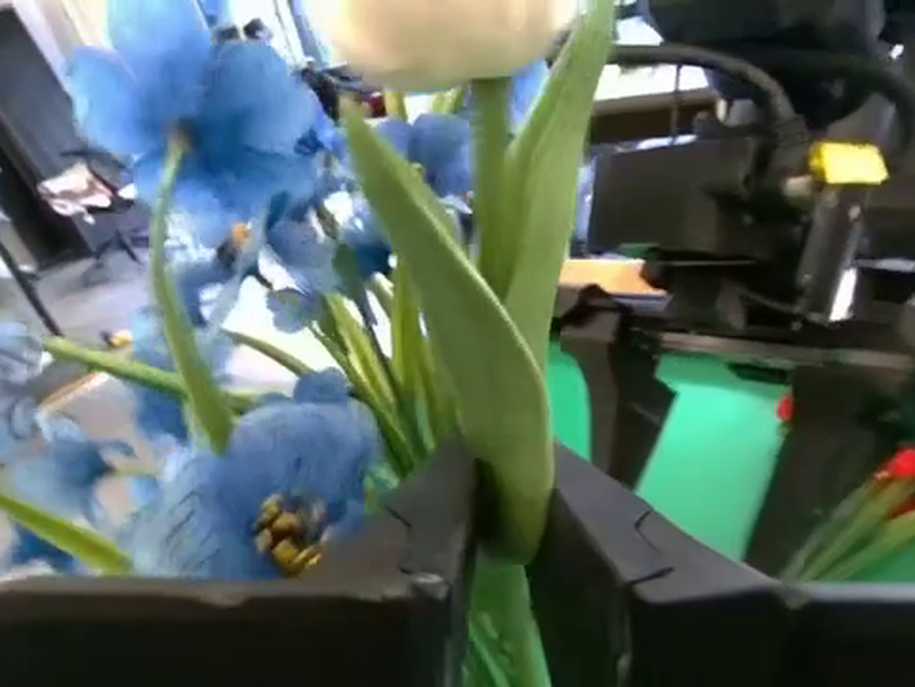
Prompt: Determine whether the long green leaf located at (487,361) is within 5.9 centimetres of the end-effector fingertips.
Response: yes

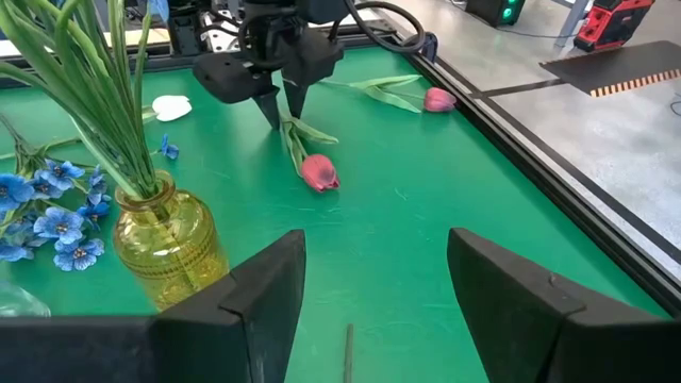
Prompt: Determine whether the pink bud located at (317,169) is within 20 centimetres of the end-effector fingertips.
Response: no

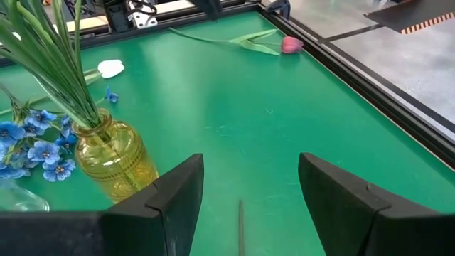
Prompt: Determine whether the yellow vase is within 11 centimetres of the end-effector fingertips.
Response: no

